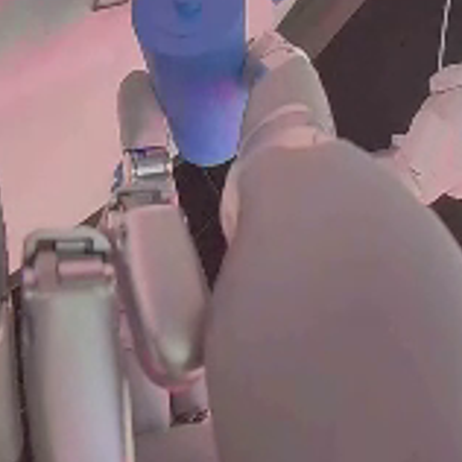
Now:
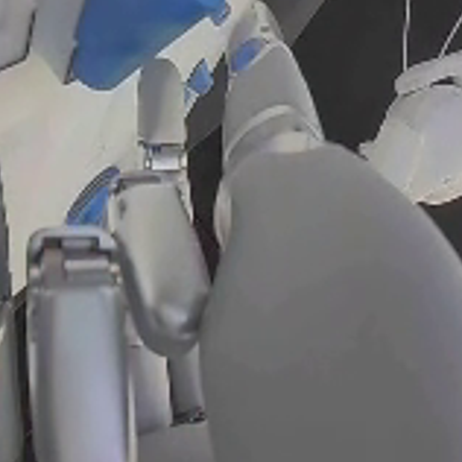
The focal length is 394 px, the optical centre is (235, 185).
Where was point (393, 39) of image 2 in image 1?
[431, 38]
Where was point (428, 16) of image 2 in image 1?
out of view
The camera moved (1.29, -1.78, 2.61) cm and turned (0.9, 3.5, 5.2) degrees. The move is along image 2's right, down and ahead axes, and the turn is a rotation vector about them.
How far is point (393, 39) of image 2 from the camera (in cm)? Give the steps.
Match in image 1: (431, 38)
Lens distortion: too large to triangulate
Depth by eye ≈ 71.1 cm
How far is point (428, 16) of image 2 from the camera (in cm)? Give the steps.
Match in image 1: out of view, so can't triangulate
Depth by eye ≈ 64.8 cm
